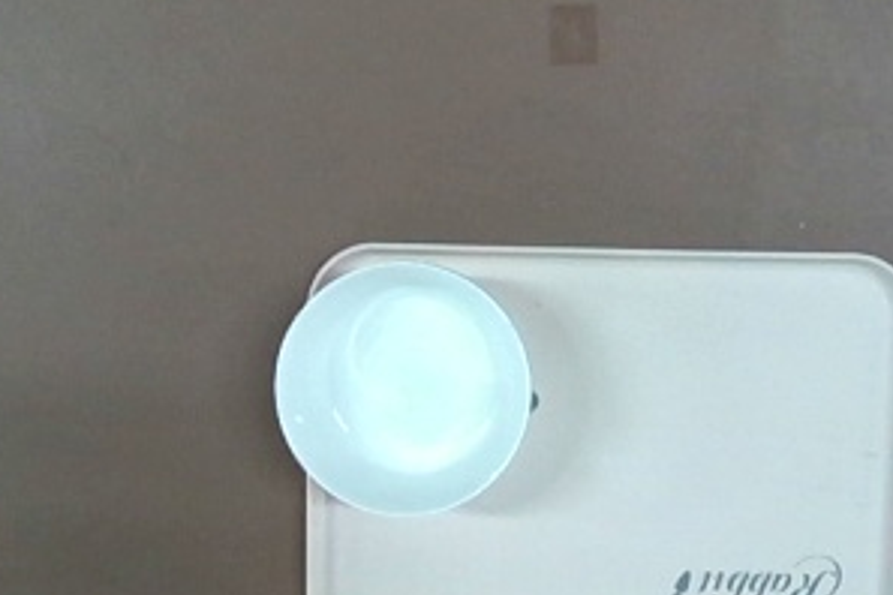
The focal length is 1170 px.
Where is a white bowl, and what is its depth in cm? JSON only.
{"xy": [401, 365], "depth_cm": 58.0}
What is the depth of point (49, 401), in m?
0.605
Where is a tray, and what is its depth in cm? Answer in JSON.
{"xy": [696, 521], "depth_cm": 60.0}
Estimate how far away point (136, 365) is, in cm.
60.2
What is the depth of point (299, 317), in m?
0.546
